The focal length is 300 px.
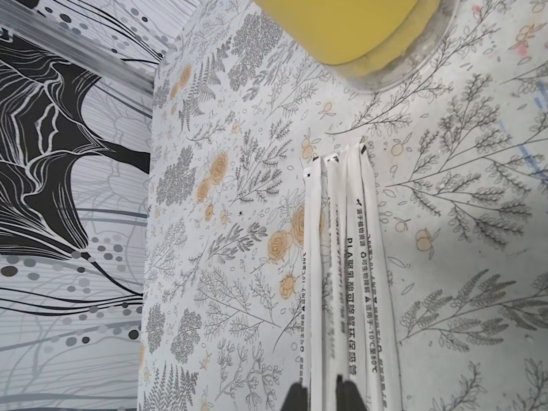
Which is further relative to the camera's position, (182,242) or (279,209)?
(182,242)

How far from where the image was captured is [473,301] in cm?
15.1

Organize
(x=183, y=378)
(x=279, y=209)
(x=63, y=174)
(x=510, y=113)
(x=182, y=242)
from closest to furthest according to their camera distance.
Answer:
(x=510, y=113)
(x=279, y=209)
(x=183, y=378)
(x=182, y=242)
(x=63, y=174)

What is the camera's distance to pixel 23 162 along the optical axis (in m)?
0.553

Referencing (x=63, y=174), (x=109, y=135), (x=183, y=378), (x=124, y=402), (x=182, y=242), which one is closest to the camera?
(x=183, y=378)

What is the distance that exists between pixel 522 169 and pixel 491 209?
0.026m

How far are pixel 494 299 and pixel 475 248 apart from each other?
28 millimetres

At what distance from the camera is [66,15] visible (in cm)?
64.3

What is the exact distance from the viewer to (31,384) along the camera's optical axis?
0.450 meters

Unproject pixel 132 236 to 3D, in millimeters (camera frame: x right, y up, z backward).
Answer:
(-262, -59, -614)

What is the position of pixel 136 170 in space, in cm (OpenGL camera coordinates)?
(-27.5, 6.4, -67.5)

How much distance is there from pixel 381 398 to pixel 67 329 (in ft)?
1.641

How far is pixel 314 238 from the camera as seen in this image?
0.804ft

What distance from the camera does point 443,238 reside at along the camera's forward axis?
0.564 ft

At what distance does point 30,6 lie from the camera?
0.630 m

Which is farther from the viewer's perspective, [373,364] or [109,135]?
[109,135]

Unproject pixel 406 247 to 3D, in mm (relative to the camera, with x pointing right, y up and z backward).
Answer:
(90, -27, -189)

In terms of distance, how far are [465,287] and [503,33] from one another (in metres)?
0.150

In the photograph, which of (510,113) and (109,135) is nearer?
(510,113)

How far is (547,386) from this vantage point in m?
0.119

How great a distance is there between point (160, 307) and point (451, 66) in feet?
1.428

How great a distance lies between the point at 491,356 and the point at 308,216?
161 millimetres

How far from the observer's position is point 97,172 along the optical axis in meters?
0.622
